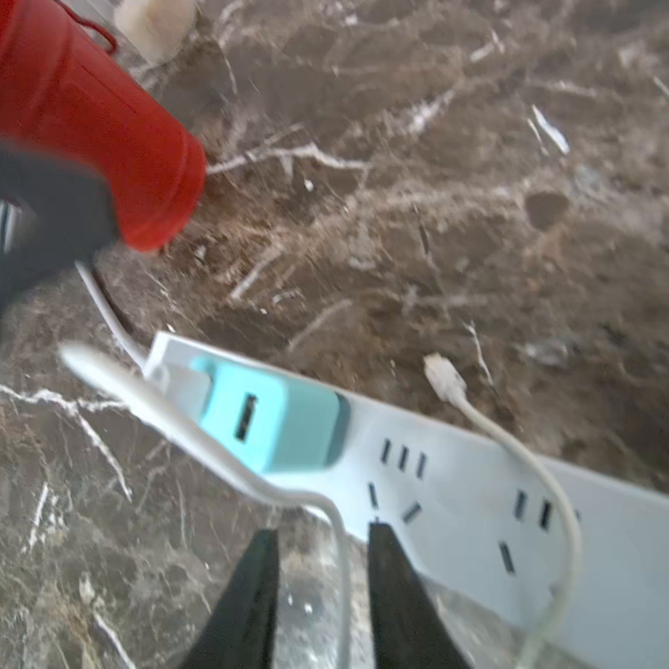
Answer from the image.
To get the red cup near (67, 115) out of the picture by the shortest sideways route, do I slide it right or left?
=> Left.
In a copy of this image mirrored left-to-right, is the red cup near (67, 115) to the right or left of the teal charger near (276, 429)?
=> Right.
